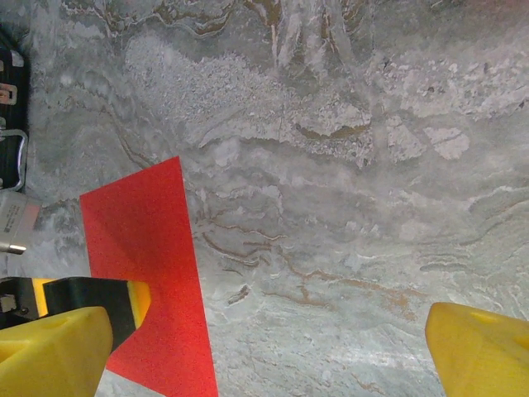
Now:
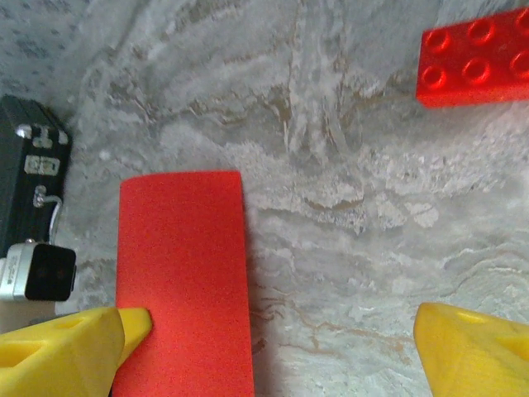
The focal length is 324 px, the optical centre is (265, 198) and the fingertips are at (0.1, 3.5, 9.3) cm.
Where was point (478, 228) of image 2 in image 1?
[523, 160]
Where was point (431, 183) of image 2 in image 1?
[464, 100]
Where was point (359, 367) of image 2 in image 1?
[354, 321]
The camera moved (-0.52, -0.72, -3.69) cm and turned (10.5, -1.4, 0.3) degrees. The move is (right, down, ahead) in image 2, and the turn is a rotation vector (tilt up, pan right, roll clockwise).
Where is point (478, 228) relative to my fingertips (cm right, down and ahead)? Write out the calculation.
In image 1: (523, 160)
Lens distortion: small
Corrected for the turn = (523, 160) rotated by (-10.5, 1.4, -0.3) degrees = (535, 218)
Disparity in x = 535 - 478 = 57 px
Pixels from centre = 535 - 265 = 270 px
Depth = (focal length × move right - pixels from centre × move ahead) / disparity = (324 × (-0.52) - 270 × (-3.69)) / 57 = (-168.48 - (-996.3)) / 57 = 827.82 / 57 = 14.5 cm
Right of the camera ≈ 9.7 cm
Down from the camera ≈ 1.4 cm
From the fingertips = (right, down, depth) - fingertips = (9.7, 1.4, 14.5) - (0.1, 3.5, 9.3) = (9.6, -2.1, 5.2) cm
Would closing now pinch that exact spot? no
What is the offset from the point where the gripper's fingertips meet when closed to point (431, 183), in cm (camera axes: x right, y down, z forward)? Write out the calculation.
In image 1: (464, 100)
Lens distortion: small
Corrected for the turn = (464, 100) rotated by (-10.5, 1.4, -0.3) degrees = (467, 160)
Disparity in x = 467 - 431 = 36 px
Pixels from centre = 467 - 265 = 202 px
Depth = (focal length × move right - pixels from centre × move ahead) / disparity = (324 × (-0.52) - 202 × (-3.69)) / 36 = (-168.48 - (-745.38)) / 36 = 576.9 / 36 = 16.0 cm
Right of the camera = (x - centre x) × depth / focal length = (431 - 265) × 16.0 / 324 = 8.2 cm
Down from the camera = (y - centre y) × depth / focal length = (183 - 198) × 16.0 / 324 = -0.7 cm
From the fingertips = (right, down, depth) - fingertips = (8.2, -0.7, 16.0) - (0.1, 3.5, 9.3) = (8.1, -4.2, 6.7) cm
Would closing now pinch that exact spot? no
